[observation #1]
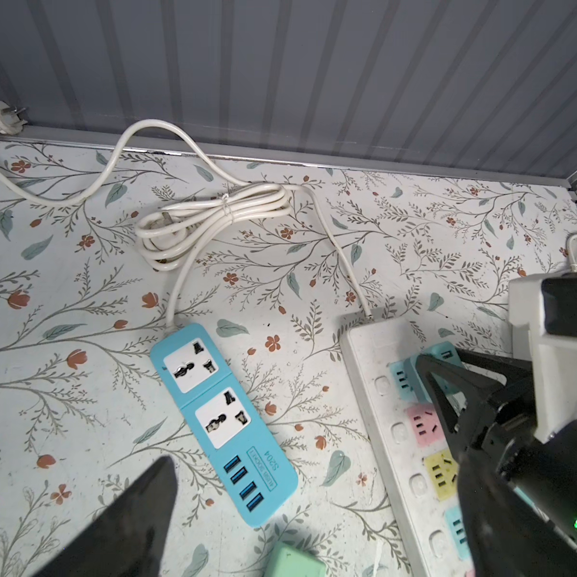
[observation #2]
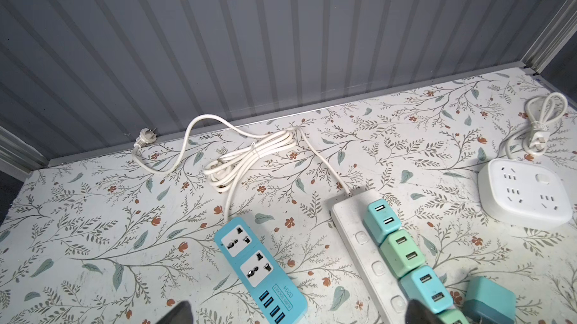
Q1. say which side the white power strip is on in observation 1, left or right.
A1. right

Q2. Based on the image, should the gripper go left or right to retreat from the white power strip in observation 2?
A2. left

